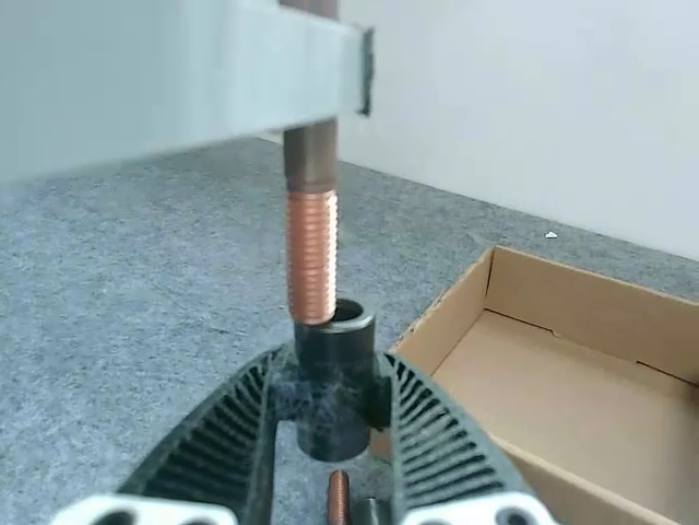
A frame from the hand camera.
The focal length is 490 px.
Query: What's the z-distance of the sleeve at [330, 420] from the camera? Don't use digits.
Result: eleven centimetres
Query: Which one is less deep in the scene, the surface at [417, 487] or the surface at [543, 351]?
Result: the surface at [417, 487]
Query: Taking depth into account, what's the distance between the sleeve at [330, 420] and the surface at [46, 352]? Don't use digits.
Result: thirty centimetres
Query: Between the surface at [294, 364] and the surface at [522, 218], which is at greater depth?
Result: the surface at [522, 218]
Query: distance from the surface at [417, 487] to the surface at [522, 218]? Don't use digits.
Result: forty-three centimetres
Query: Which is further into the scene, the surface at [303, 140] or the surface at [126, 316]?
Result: the surface at [126, 316]
